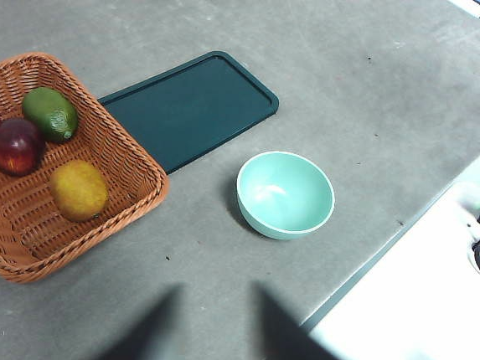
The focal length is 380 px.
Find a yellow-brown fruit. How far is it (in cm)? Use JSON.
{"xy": [79, 189], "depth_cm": 41.6}
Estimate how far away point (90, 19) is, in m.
0.668
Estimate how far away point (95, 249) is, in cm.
44.0
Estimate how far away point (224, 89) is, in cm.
61.5
